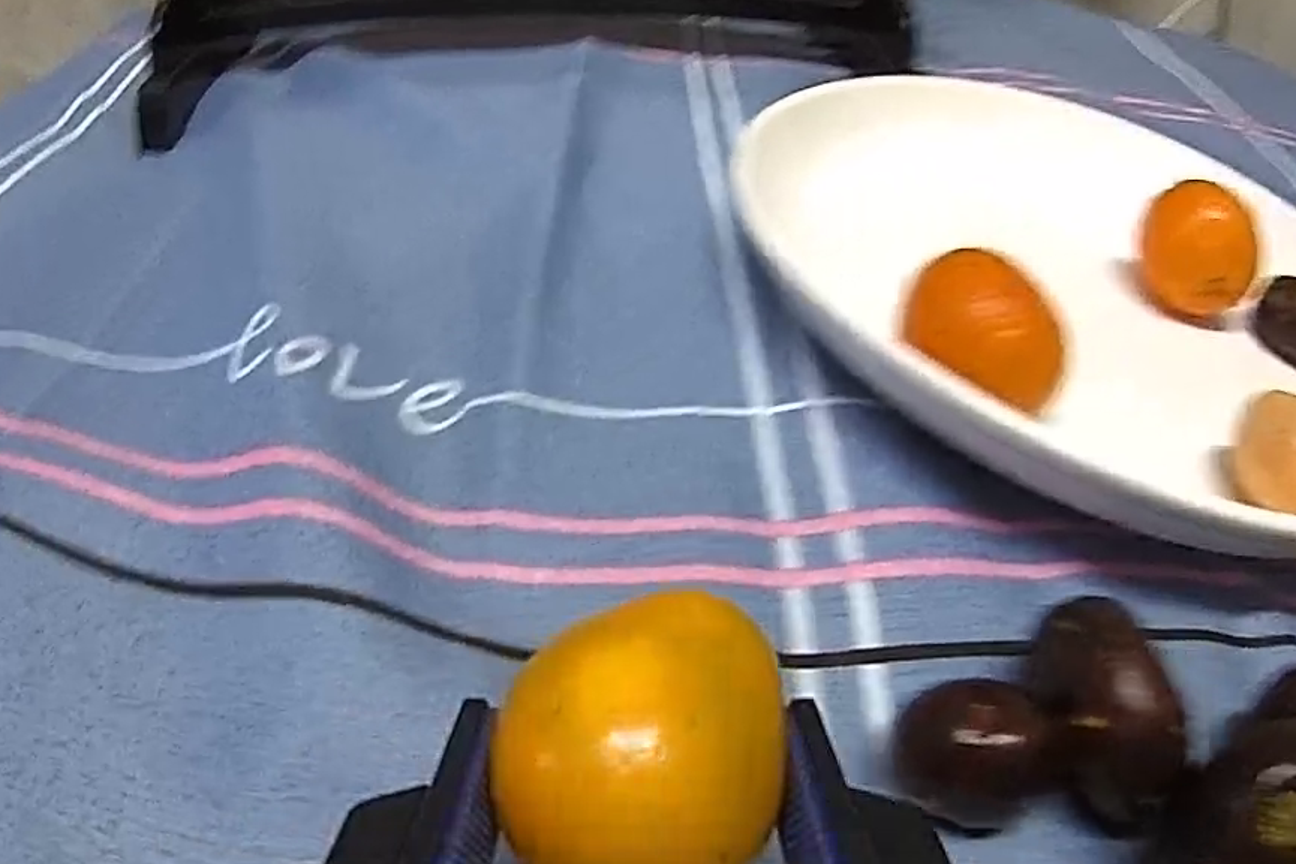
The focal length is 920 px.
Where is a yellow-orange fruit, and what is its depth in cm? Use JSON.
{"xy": [637, 755], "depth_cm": 9.6}
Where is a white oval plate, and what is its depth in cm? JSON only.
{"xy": [872, 168], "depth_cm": 30.8}
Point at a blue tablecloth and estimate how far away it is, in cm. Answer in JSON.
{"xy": [33, 707], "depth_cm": 14.8}
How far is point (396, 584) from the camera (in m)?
0.180
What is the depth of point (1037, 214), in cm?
31.0
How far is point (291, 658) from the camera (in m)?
0.164
